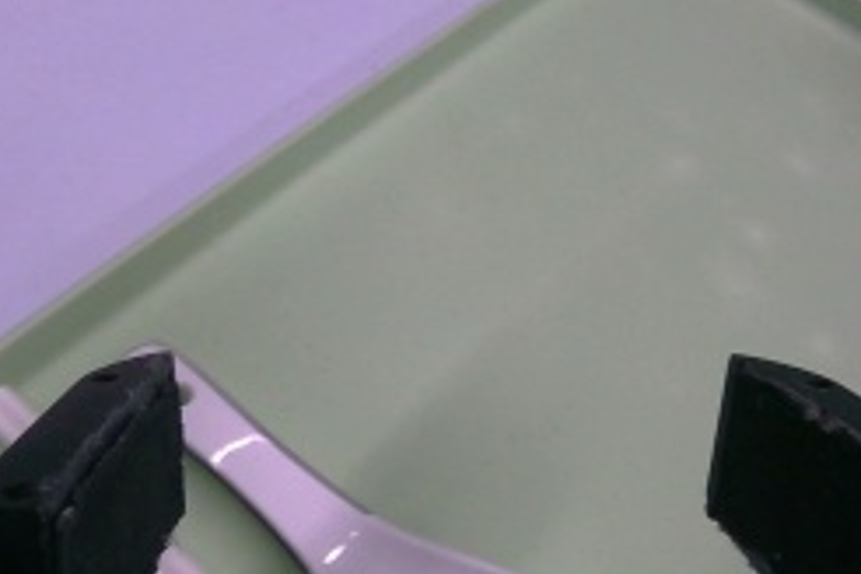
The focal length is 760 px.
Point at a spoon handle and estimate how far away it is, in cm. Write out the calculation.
Pixel: (302, 505)
Edges: (226, 480), (268, 438)
Size in pixels = sqrt((268 - 226)**2 + (480 - 438)**2) = 59 px
Real size ~ 1.3 cm
Distance from the camera = focal length * real size / size in pixels = 760 * 1.3 / 59 = 16.7 cm
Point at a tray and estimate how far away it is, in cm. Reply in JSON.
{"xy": [684, 169], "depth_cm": 26.0}
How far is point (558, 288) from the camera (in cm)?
22.3
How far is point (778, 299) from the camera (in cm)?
23.8
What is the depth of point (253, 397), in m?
0.187
